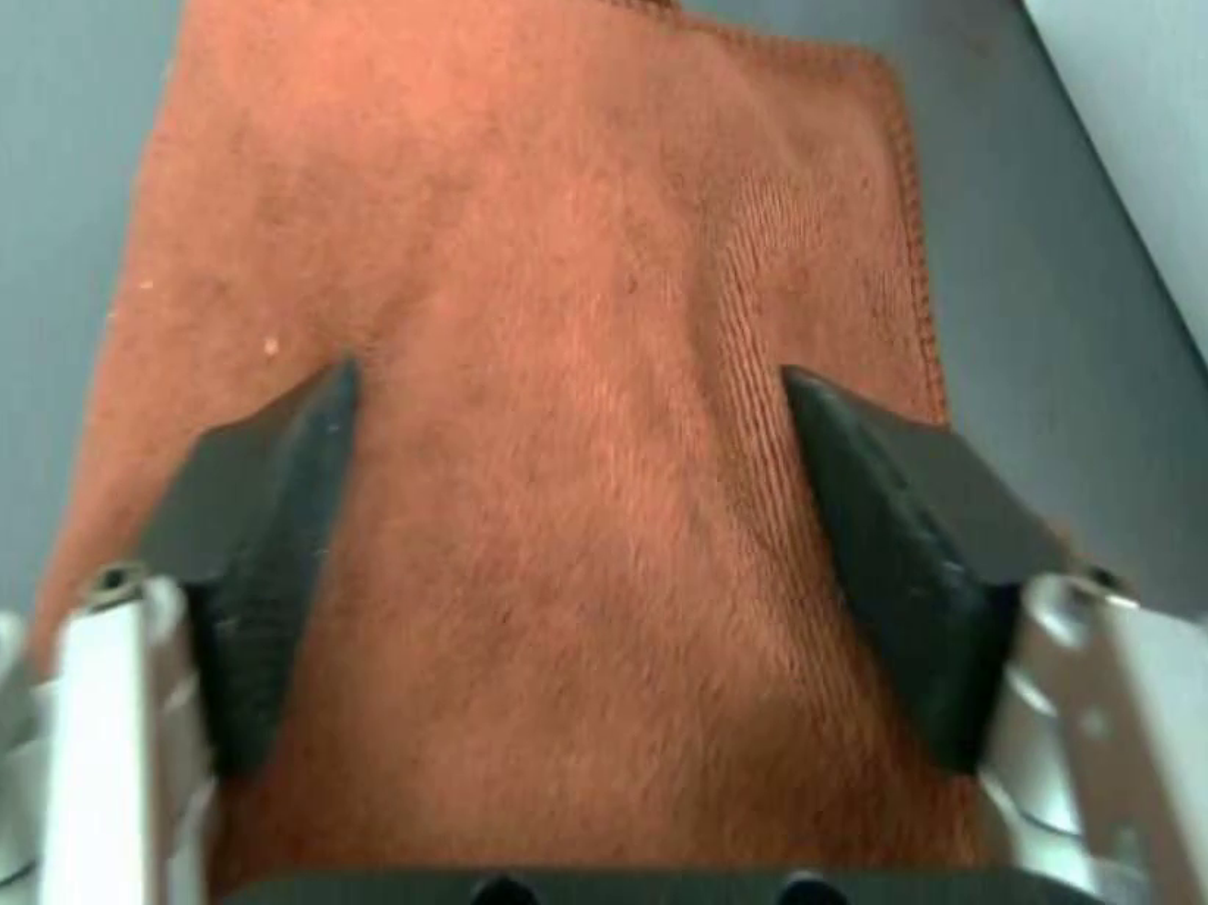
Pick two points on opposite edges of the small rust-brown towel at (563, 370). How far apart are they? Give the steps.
True size ≈ 17.2 cm
Edge pixels: (94, 384), (934, 359)
Apparent size = √((934 − 94)² + (384 − 359)²) = 840 px
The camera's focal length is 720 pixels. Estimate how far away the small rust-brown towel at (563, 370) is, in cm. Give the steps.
Distance = focal length × true size / apparent size = 720 × 17.2 / 840 = 14.7 cm
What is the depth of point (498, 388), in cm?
14.2
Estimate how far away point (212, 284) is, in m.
0.145
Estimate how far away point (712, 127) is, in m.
0.173
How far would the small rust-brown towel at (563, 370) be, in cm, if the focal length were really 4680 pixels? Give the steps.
Distance = focal length × true size / apparent size = 4680 × 17.2 / 840 = 95.8 cm
